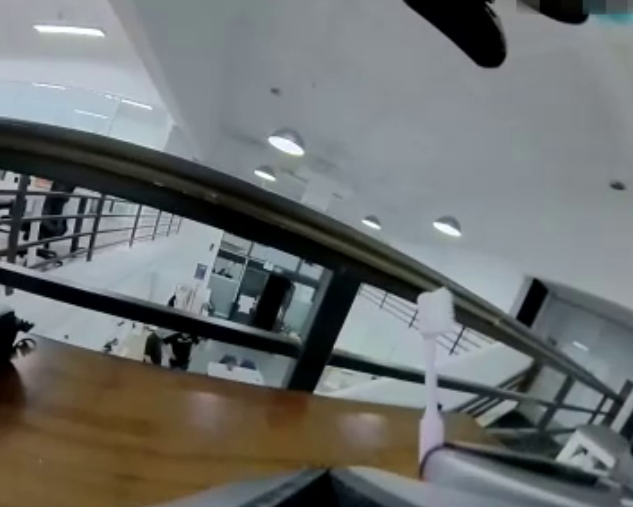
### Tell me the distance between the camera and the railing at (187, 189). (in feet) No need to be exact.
1 ft

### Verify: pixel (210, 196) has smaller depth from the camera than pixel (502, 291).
Yep

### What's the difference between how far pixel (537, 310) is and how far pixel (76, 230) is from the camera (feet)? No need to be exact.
7 ft

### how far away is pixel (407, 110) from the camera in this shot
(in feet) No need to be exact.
11 ft

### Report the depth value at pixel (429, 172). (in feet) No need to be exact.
14 ft

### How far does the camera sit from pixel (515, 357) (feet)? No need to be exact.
10 ft

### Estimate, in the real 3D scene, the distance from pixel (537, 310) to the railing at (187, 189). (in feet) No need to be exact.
20 ft

